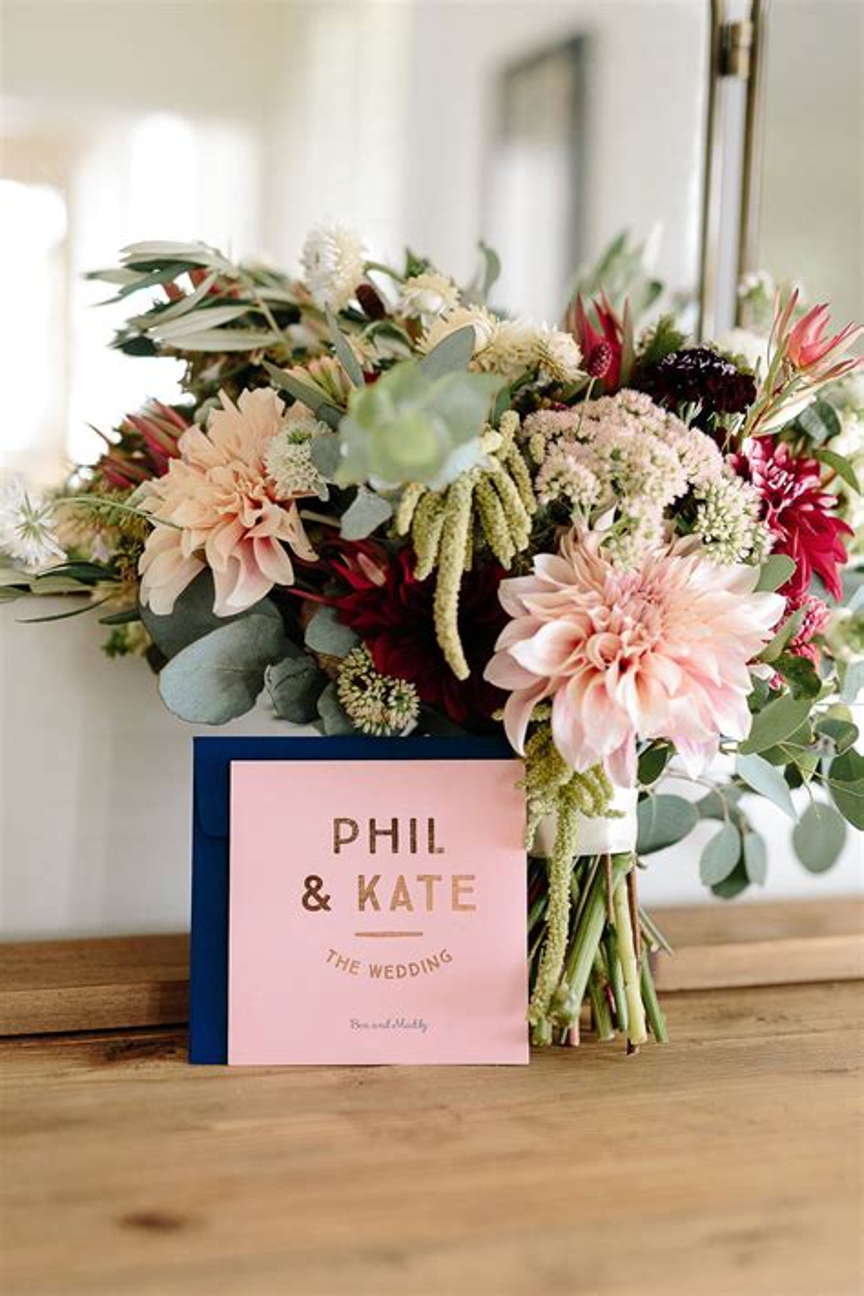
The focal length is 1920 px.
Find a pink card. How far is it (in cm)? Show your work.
Pixel: (378, 910)
Endpoints: (363, 1059), (389, 761)
Span in pixels = √((389 − 363)² + (1059 − 761)²) = 299 px
True span ≈ 15.1 cm
Distance from the camera = focal length × true span / span in pixels = 1920 × 15.1 / 299 = 97.0 cm
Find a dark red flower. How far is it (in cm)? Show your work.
Pixel: (414, 629)
Endpoints: (341, 551), (502, 704)
Span in pixels = √((502 − 341)² + (704 − 551)²) = 222 px
True span ≈ 10.8 cm
Distance from the camera = focal length × true span / span in pixels = 1920 × 10.8 / 222 = 93.4 cm
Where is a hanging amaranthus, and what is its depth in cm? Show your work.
Pixel: (465, 520)
Endpoints: (447, 662), (513, 411)
Span in pixels = √((513 − 447)² + (662 − 411)²) = 260 px
True span ≈ 12.0 cm
Distance from the camera = focal length × true span / span in pixels = 1920 × 12.0 / 260 = 88.6 cm
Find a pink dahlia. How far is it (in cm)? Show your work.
Pixel: (633, 653)
Endpoints: (487, 668), (768, 638)
Span in pixels = √((768 − 487)² + (668 − 638)²) = 283 px
True span ≈ 13.3 cm
Distance from the camera = focal length × true span / span in pixels = 1920 × 13.3 / 283 = 90.2 cm
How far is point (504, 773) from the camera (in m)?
0.97
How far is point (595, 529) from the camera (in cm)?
93.2
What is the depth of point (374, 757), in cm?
97.0
